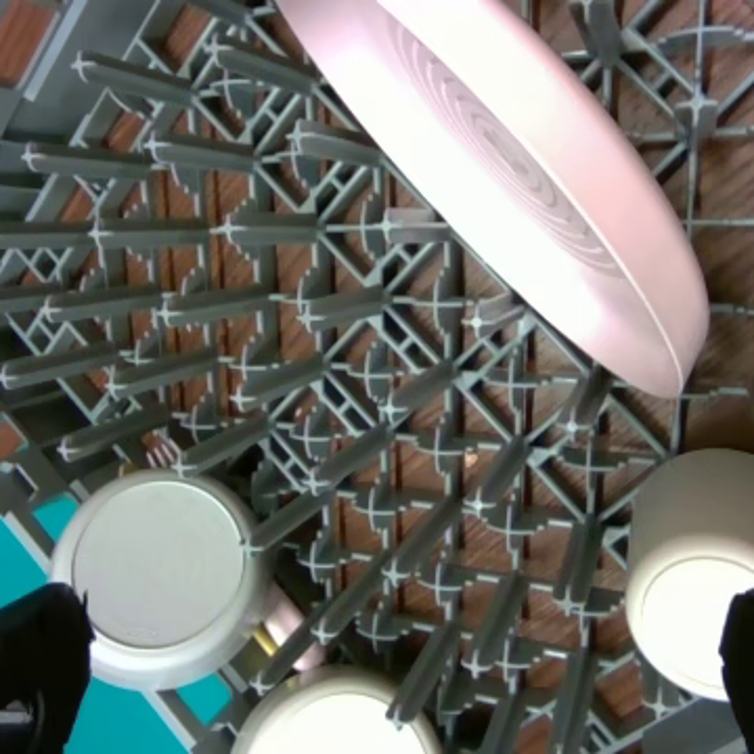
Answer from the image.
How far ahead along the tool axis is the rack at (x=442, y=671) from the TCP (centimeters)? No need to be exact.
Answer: I'd say 19 cm.
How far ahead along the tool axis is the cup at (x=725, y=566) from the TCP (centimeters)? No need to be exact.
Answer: I'd say 10 cm.
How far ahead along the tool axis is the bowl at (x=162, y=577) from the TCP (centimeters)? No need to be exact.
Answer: I'd say 19 cm.
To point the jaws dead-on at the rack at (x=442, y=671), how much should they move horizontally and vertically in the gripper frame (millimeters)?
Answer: Go 19 mm right and 223 mm down.
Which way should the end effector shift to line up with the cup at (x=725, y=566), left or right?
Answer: Should be right.
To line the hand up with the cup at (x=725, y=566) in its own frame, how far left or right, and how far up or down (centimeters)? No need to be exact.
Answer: You'd move 10 cm right and 8 cm down.
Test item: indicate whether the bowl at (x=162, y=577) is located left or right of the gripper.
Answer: Easy: left.
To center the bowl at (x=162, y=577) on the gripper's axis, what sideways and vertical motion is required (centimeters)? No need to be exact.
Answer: Go 12 cm left and 16 cm down.
